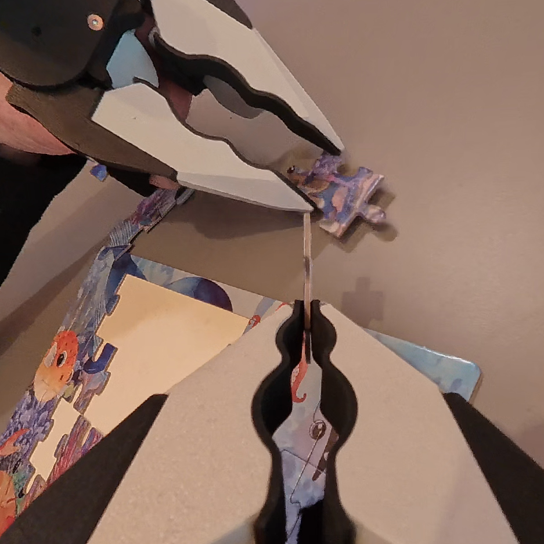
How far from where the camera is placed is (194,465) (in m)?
0.074

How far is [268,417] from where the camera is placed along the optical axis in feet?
0.316

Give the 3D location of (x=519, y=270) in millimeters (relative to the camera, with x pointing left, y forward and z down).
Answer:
(-90, 166, 2)

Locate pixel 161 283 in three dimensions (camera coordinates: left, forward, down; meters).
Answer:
(0.069, 0.304, 0.013)

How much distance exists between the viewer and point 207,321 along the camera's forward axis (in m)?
0.260

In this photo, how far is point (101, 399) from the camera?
286 mm

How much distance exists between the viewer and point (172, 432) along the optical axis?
0.082 meters

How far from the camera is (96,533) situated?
64 millimetres

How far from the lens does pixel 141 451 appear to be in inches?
3.09

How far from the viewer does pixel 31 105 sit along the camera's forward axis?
217mm

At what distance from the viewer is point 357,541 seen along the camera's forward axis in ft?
0.205
